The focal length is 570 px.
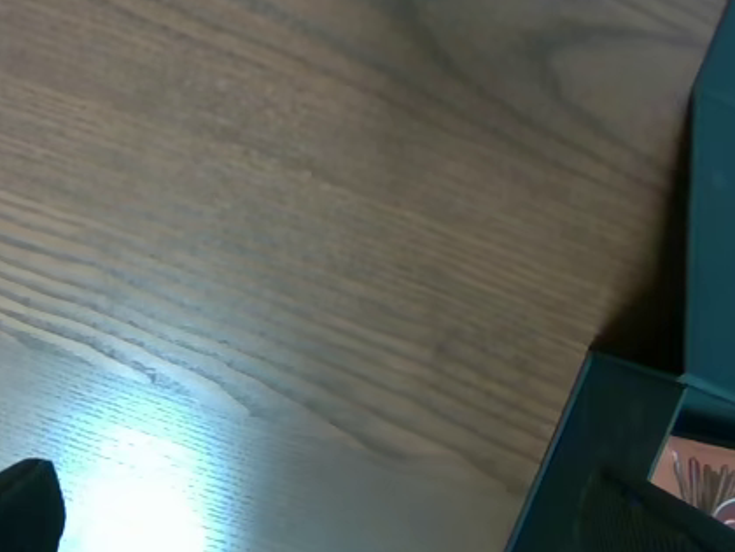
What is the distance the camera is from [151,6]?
0.306m

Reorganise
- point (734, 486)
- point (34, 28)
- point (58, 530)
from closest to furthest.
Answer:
point (58, 530)
point (34, 28)
point (734, 486)

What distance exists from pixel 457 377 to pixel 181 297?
6.61 inches

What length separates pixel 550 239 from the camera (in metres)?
0.345

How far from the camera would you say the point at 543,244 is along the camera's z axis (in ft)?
1.131

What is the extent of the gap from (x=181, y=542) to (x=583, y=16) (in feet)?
1.266

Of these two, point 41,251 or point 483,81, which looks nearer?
point 41,251

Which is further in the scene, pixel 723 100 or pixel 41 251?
pixel 723 100

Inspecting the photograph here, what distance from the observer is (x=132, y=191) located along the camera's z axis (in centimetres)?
30.9

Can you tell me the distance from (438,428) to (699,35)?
0.276m

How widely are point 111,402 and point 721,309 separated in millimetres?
322

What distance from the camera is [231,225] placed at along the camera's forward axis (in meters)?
0.318

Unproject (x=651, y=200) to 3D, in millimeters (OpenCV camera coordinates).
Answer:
(167, -44, 353)

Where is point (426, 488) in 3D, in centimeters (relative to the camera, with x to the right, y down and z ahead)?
(3.4, 12.7, 34.2)

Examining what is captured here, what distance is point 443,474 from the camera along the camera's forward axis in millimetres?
343

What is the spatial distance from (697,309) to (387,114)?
18.5 cm

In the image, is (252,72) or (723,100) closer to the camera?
(252,72)

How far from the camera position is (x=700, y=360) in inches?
10.61

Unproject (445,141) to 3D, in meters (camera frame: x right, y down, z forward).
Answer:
(0.043, -0.077, 0.333)

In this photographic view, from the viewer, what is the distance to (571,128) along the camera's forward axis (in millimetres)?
344

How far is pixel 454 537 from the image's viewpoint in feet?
1.134

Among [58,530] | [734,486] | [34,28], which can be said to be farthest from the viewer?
[734,486]

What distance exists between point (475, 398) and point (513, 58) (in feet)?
0.651
